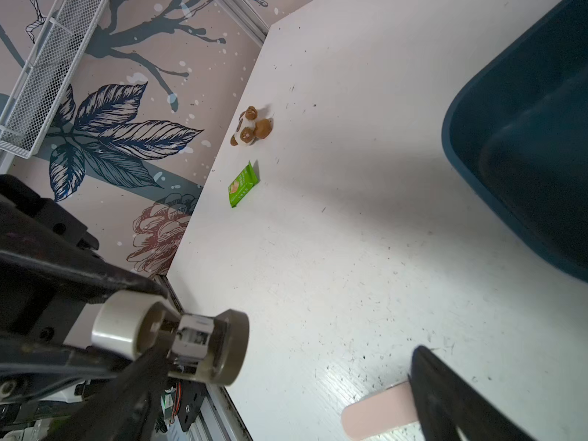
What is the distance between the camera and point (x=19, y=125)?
450 mm.

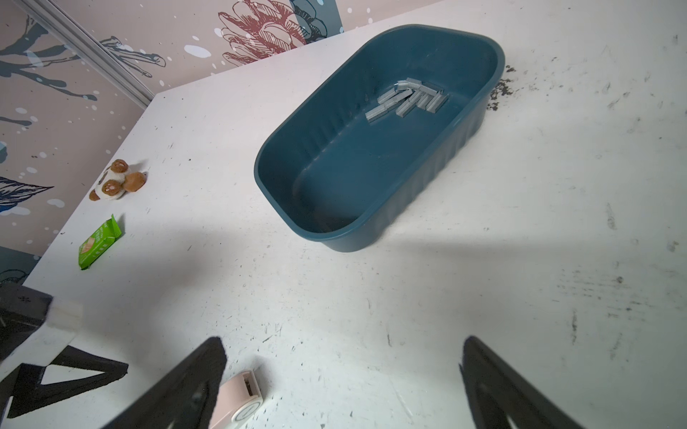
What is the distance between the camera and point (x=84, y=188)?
607 mm.

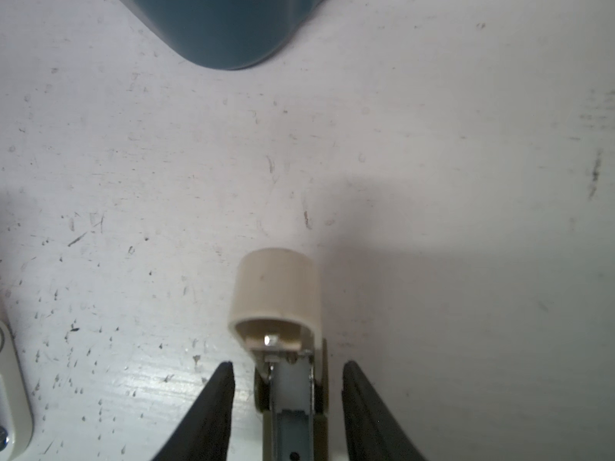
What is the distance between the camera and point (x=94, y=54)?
138 mm.

